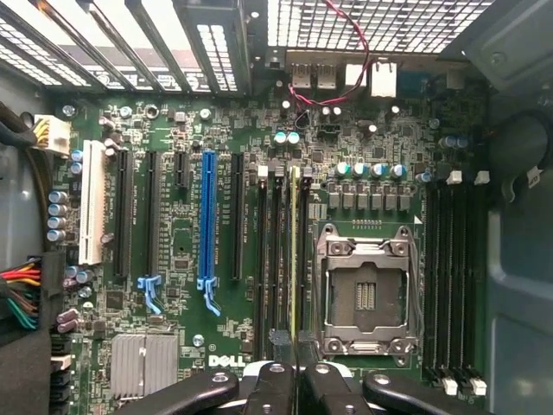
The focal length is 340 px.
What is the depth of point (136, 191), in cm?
24.8
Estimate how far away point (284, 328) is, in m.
0.245
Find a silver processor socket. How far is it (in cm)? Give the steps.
Position in the image: (367, 290)
Opposite edges: (366, 354), (370, 237)
Apparent span = √((370 - 366)² + (354 - 237)²) = 117 px
Physical span ≈ 8.4 cm
Distance = focal length × physical span / apparent span = 340 × 8.4 / 117 = 24.4 cm
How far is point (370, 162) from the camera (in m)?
0.252
